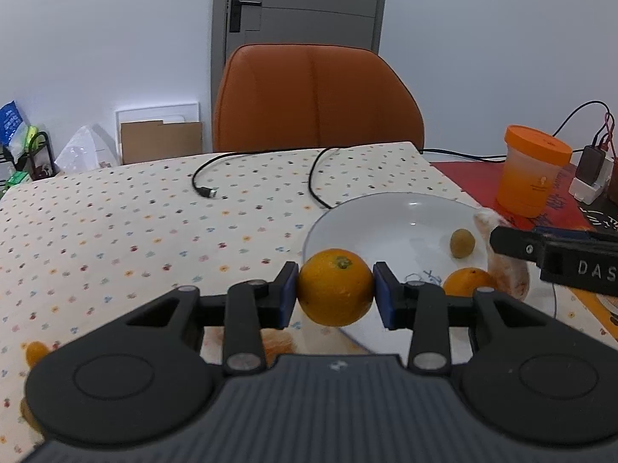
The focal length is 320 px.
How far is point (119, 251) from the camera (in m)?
0.243
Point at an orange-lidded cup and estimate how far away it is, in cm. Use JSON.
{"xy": [536, 156], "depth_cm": 33.9}
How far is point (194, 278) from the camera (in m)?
0.235
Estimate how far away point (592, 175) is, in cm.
44.1
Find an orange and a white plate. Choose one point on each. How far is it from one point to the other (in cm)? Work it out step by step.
Orange: at (335, 287), depth ≈ 13.0 cm
White plate: at (401, 229), depth ≈ 30.0 cm
Difference across the image ≈ 6.1 cm
Depth difference = 30.0 - 13.0 = 17.0 cm
Distance = √(difference across the image² + depth difference²) = √(6.1² + 17.0²) = 18.1 cm
